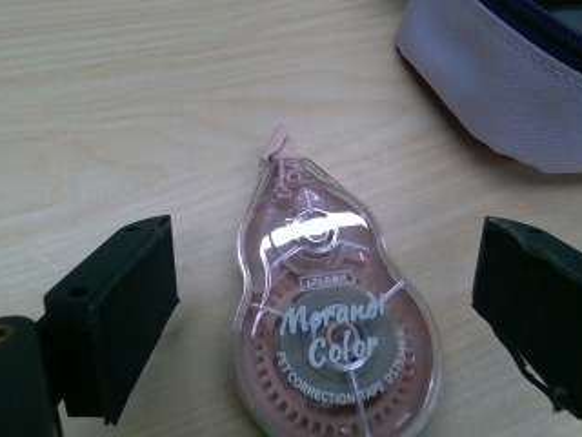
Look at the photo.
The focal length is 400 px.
range to the point at [404, 175]: 140 mm
the point at [273, 319]-to-point at [295, 24] depth gap: 79 mm
straight-line distance the point at [455, 257] to the point at [295, 24]: 124 mm
camera range to the point at [135, 345]: 73 mm
estimated depth of the point at [213, 272]: 116 mm
